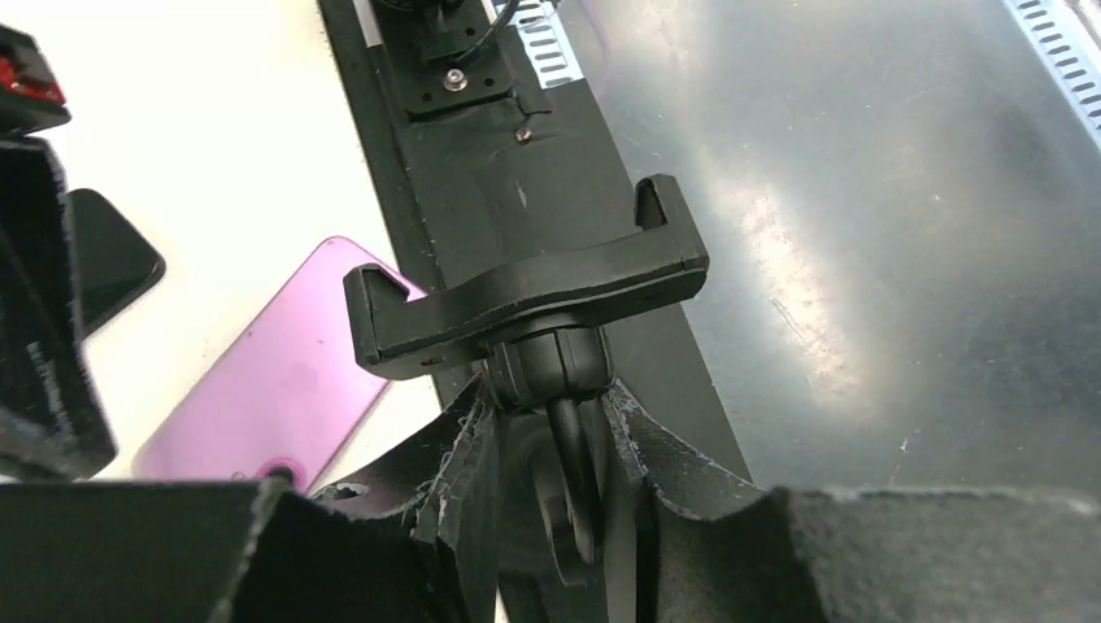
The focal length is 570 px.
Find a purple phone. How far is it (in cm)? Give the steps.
Position in the image: (265, 421)
Edges: (233, 345), (344, 439)
Size in the image = sqrt((344 - 233)^2 + (439 - 345)^2) = 145 px
Physical size ≈ 7.8 cm
Depth = focal length * physical size / size in the image = 570 * 7.8 / 145 = 30.7 cm
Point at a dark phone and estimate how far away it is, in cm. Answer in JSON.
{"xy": [120, 262], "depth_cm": 30.1}
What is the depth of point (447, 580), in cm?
6.8
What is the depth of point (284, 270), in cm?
31.2
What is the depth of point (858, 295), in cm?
34.4
